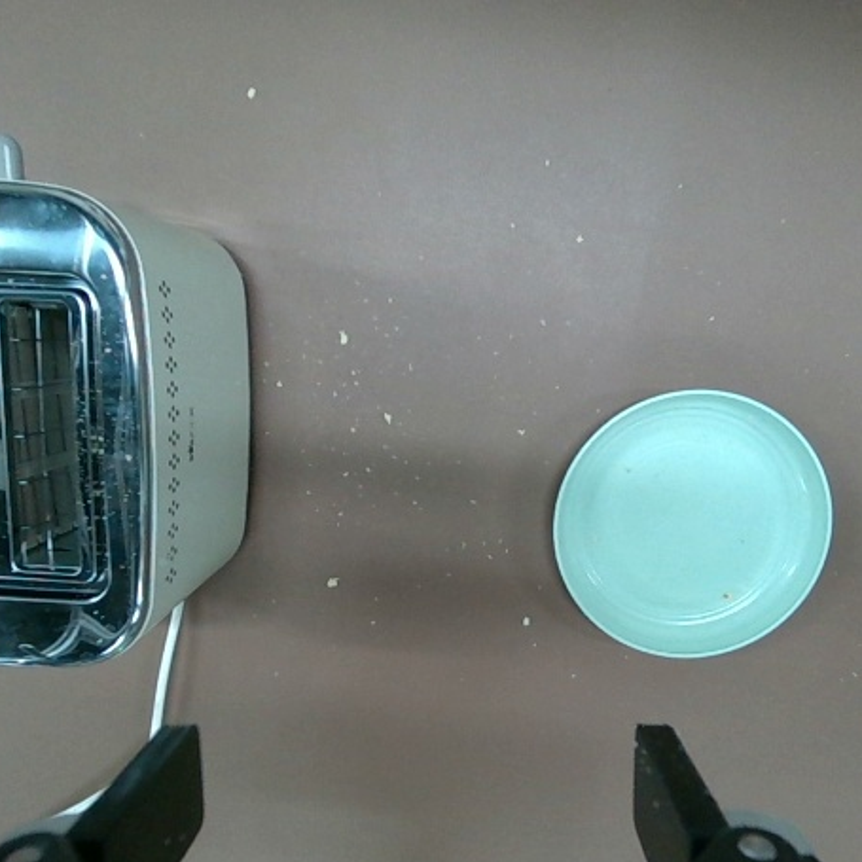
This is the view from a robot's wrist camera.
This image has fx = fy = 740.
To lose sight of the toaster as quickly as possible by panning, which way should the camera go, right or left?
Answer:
right
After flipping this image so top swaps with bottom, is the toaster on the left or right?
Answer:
left
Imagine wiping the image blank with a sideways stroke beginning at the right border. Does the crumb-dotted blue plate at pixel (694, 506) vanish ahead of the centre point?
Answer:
yes
